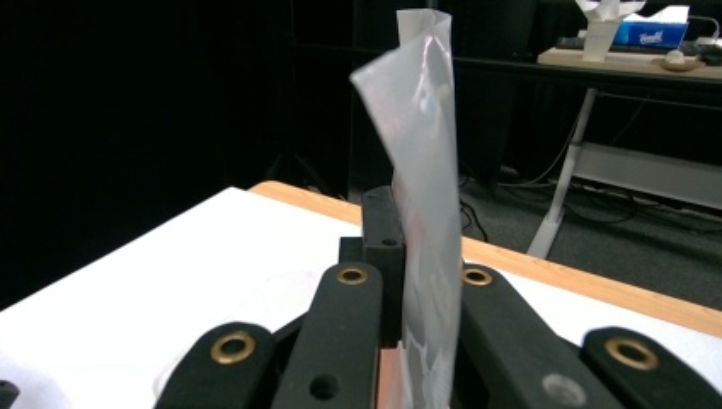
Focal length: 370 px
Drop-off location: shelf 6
[request] How far apart are the tissue box at (653,31) and the surface at (227,288) in real space, point to point? Reply in plain English.
[reply] Between the tissue box at (653,31) and the surface at (227,288), the distance is 131.1cm.
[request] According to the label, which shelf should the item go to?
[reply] Shelf 6
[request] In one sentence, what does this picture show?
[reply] A black robotic gripper holds a thin, shiny, translucent grey plastic-like item upright above a white-topped table.
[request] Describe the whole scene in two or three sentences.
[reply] A black gripper with brass-coloured rings at its joints holds a shiny, greyish plastic-like item over a white surface with a wood-coloured edge. Behind it, on the right, a desk with a pale metal leg holds a blue tissue box and a few other items. Cables lie on the dark carpet, and the left of the background is black.
[request] Between the surface at (336,230) and the tissue box at (653,31), which is nearer the lens? Reply in plain English.
[reply] From the camera's viewpoint, the closer of the tissue box at (653,31) and the surface at (336,230) is the surface at (336,230).
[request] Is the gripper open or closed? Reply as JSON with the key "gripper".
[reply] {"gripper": "closed"}
